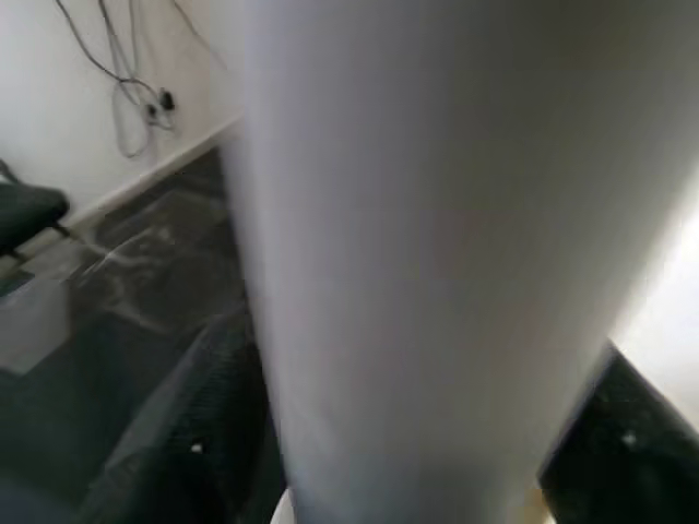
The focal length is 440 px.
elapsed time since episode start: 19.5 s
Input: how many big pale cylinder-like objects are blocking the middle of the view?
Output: just one
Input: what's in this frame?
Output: A large, blurry pale grey object fills the middle of the view, with a dark floor, dark fabric-like shapes, a white wall with hanging cables and part of a dark chair-like item behind it.
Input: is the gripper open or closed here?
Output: Can't tell, no gripper fingers are clearly visible in this shot.
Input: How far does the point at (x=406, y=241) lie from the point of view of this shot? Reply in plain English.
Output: It's 6.1 cm away.
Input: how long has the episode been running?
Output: 19.5 s
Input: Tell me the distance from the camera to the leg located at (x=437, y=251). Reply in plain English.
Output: Roughly 6.3 cm from the viewpoint.
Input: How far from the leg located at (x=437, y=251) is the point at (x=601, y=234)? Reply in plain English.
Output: It's about 2.5 cm.
